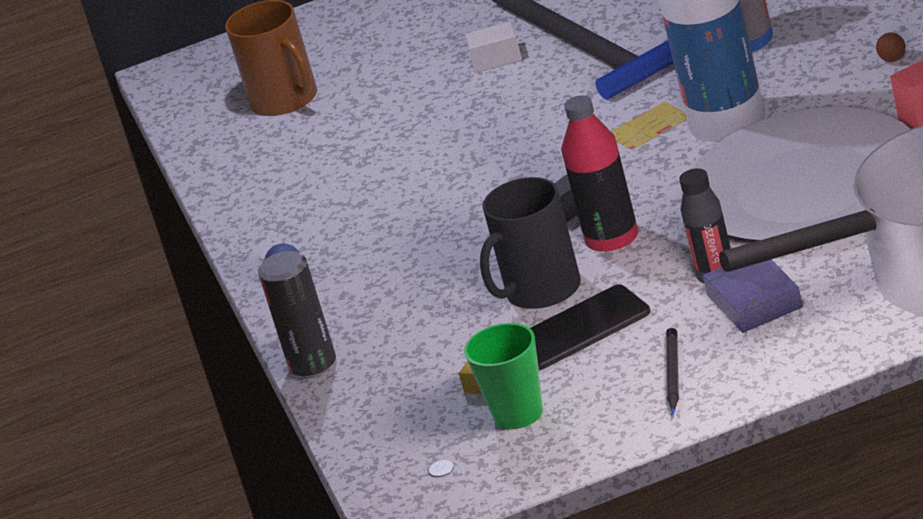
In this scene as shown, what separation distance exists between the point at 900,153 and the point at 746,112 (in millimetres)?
311

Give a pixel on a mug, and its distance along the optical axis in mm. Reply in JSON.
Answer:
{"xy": [529, 244], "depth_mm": 3823}

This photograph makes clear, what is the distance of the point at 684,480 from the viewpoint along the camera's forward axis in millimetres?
5036

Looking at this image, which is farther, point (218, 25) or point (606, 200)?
point (218, 25)

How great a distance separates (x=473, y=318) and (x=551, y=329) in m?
0.106

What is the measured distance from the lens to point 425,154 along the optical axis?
13.751ft

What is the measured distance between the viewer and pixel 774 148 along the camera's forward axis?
4.011m

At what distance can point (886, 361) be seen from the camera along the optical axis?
11.940 ft

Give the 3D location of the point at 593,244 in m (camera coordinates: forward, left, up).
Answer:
(3.932, -0.144, 0.016)

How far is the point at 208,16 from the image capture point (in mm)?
4540

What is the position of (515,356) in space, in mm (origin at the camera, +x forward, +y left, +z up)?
(3708, -56, -99)

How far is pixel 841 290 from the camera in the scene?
376.3 cm

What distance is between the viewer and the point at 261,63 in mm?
4310

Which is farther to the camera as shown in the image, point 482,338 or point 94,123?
point 94,123

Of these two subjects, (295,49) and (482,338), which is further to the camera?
(295,49)

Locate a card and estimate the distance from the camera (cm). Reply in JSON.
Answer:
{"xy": [649, 125], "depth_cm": 412.6}

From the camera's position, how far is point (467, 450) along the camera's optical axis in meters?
3.680

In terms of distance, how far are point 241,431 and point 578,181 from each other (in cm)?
108.8

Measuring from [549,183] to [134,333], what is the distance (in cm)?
194.6
